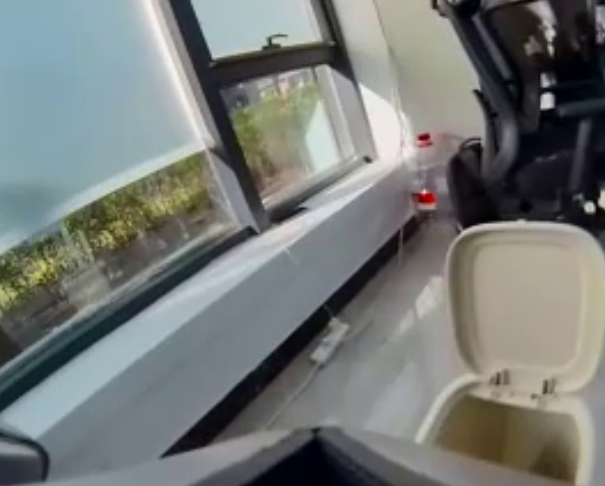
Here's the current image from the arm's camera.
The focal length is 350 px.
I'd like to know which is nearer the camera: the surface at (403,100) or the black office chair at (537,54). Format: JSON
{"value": "black office chair at (537,54)"}
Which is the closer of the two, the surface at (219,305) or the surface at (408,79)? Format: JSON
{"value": "surface at (219,305)"}
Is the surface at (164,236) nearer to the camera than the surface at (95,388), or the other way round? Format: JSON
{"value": "surface at (95,388)"}
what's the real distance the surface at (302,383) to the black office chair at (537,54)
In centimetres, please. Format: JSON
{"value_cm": 161}
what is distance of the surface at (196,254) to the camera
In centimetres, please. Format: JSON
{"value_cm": 128}
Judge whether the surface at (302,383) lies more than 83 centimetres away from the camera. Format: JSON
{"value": true}
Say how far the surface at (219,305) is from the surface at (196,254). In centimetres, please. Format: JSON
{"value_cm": 35}
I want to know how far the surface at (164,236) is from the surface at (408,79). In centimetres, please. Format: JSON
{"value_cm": 133}
